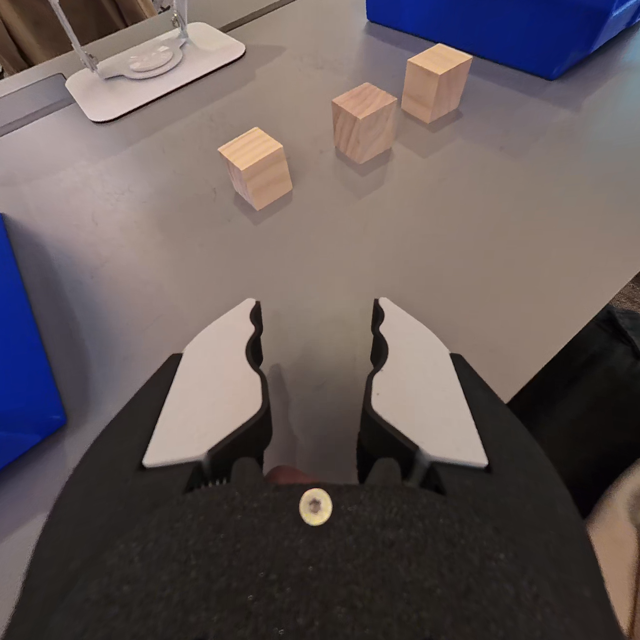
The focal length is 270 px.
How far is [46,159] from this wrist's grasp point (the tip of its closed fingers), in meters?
0.391

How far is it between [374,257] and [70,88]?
0.497 m

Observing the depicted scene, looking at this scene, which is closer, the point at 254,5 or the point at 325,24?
the point at 325,24

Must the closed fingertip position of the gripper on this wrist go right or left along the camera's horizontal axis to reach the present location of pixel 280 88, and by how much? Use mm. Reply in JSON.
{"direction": "left", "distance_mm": 46}

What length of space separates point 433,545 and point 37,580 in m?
0.065

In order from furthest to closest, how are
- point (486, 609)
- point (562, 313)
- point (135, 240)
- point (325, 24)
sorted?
point (325, 24) > point (135, 240) > point (562, 313) > point (486, 609)

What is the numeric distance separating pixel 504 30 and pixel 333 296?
33.0cm

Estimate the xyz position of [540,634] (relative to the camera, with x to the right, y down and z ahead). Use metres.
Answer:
(0.030, 0.043, 0.036)

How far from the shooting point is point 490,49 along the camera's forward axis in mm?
286

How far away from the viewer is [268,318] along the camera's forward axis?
0.188m

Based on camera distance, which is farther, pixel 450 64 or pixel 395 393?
pixel 450 64

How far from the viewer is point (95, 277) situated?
22.1 centimetres

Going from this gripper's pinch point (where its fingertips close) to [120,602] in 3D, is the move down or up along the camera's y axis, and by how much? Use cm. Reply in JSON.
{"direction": "down", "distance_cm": 5.0}

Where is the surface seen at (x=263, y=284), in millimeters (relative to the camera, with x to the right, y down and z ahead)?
(-42, -26, 200)

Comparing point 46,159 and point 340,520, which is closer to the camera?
point 340,520

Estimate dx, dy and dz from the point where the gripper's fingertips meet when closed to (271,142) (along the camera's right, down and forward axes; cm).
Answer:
(-3.7, -13.0, 6.7)

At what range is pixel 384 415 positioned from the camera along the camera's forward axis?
70mm

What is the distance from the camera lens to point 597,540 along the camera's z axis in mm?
197

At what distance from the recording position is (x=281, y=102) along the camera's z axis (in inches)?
12.00

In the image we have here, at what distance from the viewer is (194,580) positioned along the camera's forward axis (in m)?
0.041

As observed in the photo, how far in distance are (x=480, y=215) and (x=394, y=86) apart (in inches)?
7.91

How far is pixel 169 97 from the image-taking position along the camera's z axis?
0.337 metres

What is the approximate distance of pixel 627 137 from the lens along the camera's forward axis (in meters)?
0.223

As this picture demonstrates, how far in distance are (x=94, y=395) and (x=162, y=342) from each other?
0.172 ft

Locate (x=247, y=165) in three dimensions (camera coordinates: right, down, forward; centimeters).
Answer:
(-5.4, -11.6, 20.1)

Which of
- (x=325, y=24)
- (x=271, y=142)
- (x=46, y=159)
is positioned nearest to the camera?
(x=271, y=142)

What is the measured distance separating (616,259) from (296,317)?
21.6 centimetres
